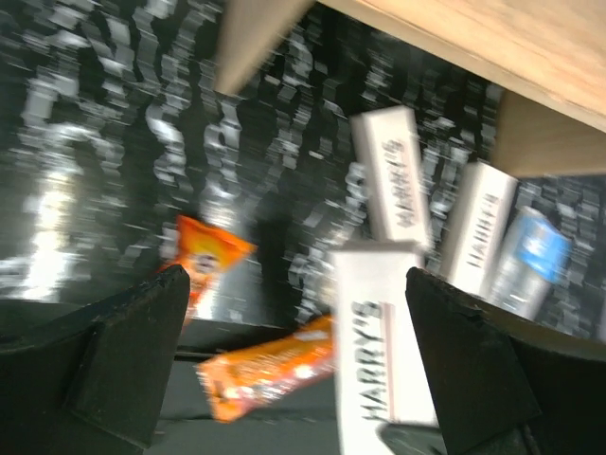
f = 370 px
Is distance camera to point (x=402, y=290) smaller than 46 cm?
yes

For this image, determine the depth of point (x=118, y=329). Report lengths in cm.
9.0 cm

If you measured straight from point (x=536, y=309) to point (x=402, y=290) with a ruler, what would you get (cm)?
47.7 cm

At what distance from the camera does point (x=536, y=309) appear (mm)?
590 mm

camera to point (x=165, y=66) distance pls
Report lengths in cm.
34.4 cm

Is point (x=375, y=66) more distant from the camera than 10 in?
yes

